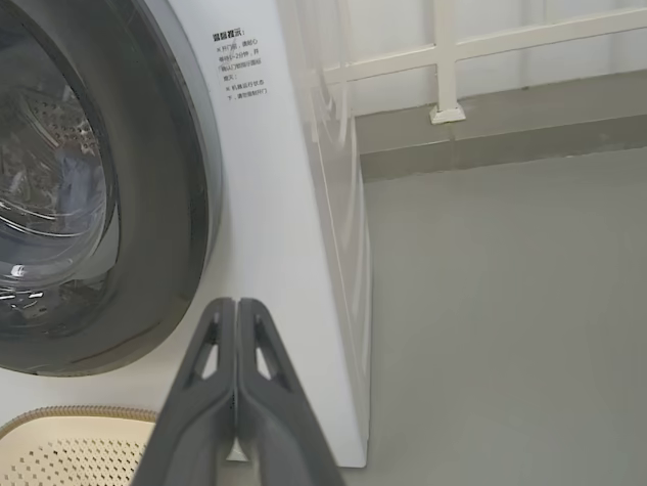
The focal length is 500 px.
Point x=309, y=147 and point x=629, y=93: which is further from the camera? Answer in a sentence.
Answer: Point x=629, y=93 is more distant.
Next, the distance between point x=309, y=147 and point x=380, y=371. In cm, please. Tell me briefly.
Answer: Estimated: 41.5 cm.
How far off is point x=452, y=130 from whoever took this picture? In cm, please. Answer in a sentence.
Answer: It's about 112.4 cm away.
